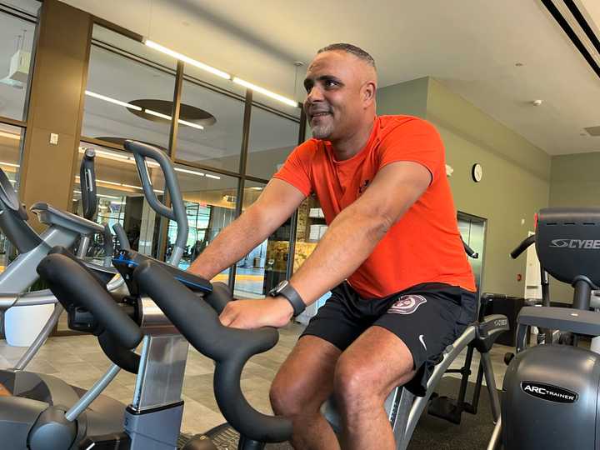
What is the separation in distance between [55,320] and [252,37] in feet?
14.0

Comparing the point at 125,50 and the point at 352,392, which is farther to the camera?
the point at 125,50

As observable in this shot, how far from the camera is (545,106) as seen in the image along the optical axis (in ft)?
22.6

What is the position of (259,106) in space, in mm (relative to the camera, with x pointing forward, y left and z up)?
(7172, 645, 1894)

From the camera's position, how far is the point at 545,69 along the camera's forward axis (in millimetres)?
5676

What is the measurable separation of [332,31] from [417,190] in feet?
15.0

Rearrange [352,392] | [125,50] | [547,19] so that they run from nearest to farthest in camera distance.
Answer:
[352,392] → [547,19] → [125,50]

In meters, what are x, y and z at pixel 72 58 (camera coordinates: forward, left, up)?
(5.00, 2.52, 1.85)

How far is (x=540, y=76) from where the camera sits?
588cm

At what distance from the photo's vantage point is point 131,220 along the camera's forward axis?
19.5 feet

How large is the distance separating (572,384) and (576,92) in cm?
642

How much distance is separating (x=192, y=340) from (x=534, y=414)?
1.05 metres

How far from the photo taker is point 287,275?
7.58m

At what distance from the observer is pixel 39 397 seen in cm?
163

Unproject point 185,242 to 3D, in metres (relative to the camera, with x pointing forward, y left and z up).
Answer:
(1.91, 0.49, -0.07)

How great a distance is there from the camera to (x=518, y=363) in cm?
131

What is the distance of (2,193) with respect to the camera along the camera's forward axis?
171 centimetres

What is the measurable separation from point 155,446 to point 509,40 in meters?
5.52

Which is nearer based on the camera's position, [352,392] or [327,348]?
[352,392]

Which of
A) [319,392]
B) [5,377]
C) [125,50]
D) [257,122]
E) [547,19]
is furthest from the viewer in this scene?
[257,122]

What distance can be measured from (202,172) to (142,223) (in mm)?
1136

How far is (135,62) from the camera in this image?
569 cm

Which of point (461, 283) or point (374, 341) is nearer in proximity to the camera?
point (374, 341)
